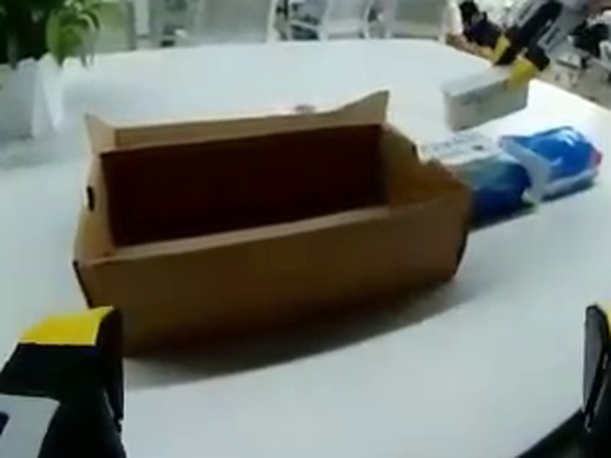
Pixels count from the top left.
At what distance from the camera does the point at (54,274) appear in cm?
33.7
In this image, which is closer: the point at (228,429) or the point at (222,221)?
point at (228,429)
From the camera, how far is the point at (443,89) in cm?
45.1
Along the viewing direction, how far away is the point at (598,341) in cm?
8.7
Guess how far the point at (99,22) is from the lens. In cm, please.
56.9
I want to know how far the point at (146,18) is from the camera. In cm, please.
308.2
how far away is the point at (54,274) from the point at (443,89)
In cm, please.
46.3
